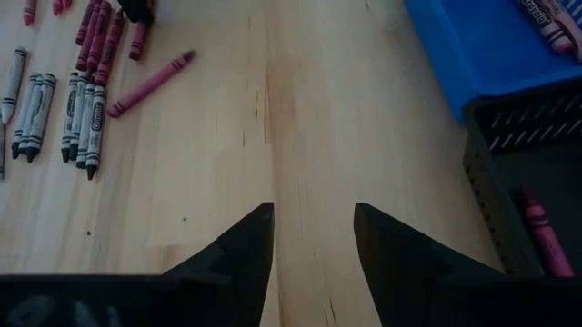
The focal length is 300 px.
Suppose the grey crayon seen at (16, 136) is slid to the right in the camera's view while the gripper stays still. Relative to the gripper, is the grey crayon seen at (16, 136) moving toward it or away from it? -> toward it
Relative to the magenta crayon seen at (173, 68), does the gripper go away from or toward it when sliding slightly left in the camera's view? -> toward
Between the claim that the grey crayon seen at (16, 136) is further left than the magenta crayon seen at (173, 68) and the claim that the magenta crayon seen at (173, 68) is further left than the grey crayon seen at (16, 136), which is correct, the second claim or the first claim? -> the first claim
